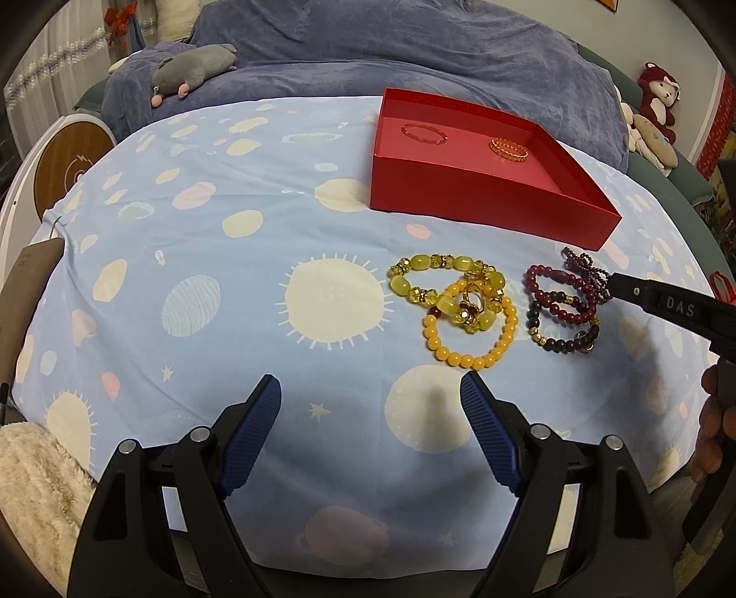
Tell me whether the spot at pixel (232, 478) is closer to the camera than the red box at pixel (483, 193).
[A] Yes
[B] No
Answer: [A] Yes
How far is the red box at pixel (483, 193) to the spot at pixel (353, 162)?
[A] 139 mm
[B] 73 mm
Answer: [A] 139 mm
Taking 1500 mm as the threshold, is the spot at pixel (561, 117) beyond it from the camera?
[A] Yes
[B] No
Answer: [B] No
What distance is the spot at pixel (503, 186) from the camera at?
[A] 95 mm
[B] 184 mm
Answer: [B] 184 mm
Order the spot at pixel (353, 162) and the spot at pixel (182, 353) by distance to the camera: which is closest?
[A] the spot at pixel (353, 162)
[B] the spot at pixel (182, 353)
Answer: [B] the spot at pixel (182, 353)
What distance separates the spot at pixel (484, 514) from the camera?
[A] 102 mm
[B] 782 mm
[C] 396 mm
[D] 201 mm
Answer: [A] 102 mm
